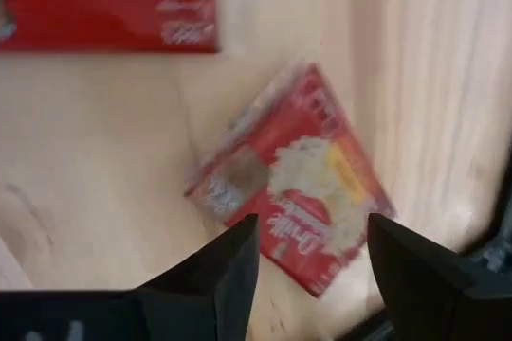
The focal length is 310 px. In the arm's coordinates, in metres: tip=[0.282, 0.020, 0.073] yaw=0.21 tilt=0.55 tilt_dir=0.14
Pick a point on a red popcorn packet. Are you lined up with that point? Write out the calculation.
Red popcorn packet: pixel (31, 25)
Going straight down, the gripper lands at: (240, 163)
Offset right in the picture ≈ -0.072 m
Offset up in the picture ≈ 0.065 m
Picture right, in the arm's axes = (cos(yaw), sin(yaw)) = (cos(0.21), sin(0.21)) = (0.978, 0.208)
Picture up, in the arm's axes = (-sin(yaw), cos(yaw)) = (-0.208, 0.978)
Move = offset right × picture right + offset up × picture up = -0.072 × (0.978, 0.208) + 0.065 × (-0.208, 0.978) = (-0.084, 0.049) m
New position = tip + move = (0.282, 0.020) + (-0.084, 0.049) = (0.198, 0.069) m
Length of the move = √((-0.084)² + 0.049²) = 0.097 m
Lined up (within 0.02 m)? 0.097 ≥ 0.02, so no
